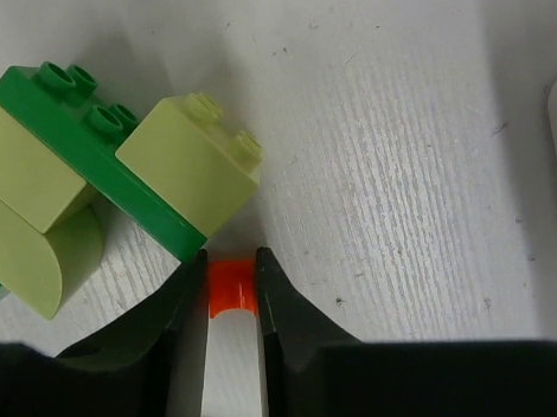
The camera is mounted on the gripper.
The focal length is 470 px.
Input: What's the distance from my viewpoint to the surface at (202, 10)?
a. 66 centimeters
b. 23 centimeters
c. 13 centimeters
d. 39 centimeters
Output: c.
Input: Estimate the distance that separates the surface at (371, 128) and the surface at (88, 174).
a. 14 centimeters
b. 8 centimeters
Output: b.
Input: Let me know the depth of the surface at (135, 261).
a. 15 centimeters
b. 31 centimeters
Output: a.
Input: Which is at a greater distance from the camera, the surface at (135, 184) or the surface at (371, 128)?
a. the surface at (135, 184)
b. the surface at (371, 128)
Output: b.
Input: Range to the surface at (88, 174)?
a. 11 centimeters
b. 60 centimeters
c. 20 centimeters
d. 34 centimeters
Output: a.
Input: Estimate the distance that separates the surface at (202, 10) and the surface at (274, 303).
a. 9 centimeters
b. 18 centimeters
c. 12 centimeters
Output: a.
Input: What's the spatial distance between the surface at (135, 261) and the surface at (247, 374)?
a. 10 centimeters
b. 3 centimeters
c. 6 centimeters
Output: c.
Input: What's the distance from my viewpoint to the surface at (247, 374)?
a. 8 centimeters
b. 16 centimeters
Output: b.
